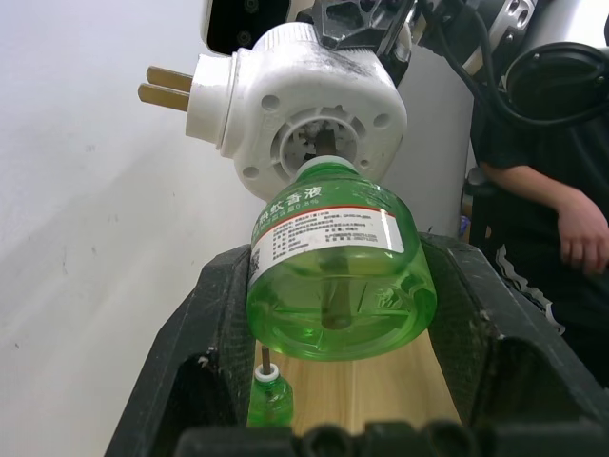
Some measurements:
- If the items were numbered upward starting from the bottom of the picture, which of the green bottle @ (x=341, y=289) or the smooth white plastic collar gets the larger number?
- the smooth white plastic collar
- If the gripper ignored the item closer to the image's top edge, which of the green bottle @ (x=341, y=289) or the smooth white plastic collar would it pick?
- the green bottle
